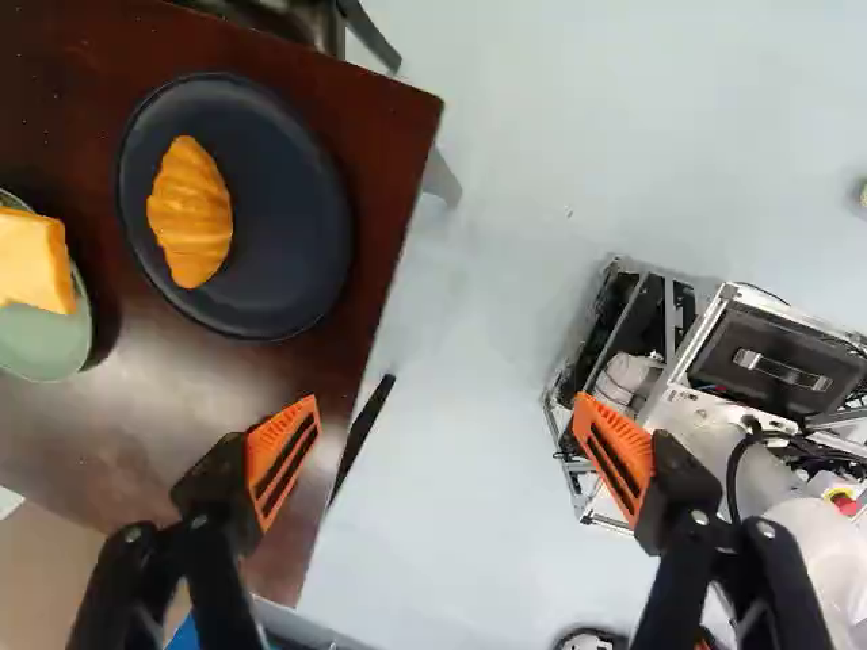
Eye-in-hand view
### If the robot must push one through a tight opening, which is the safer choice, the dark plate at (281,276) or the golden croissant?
the golden croissant

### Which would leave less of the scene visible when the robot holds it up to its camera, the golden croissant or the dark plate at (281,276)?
the dark plate

